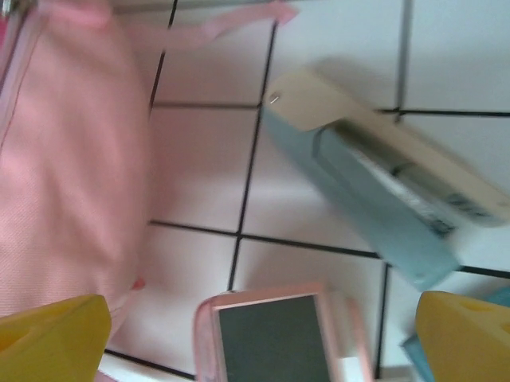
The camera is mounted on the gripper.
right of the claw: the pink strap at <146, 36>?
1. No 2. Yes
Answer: 1.
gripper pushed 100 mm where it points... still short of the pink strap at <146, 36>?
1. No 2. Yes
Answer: 2.
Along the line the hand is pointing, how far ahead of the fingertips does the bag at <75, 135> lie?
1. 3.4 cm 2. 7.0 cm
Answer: 2.
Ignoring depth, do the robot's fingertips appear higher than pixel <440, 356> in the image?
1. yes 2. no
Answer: 1.
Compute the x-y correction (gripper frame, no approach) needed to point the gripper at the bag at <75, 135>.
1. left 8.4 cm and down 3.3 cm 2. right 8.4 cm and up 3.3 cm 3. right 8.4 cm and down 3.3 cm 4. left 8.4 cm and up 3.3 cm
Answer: 4.
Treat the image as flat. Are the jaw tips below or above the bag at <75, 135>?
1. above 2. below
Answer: 2.
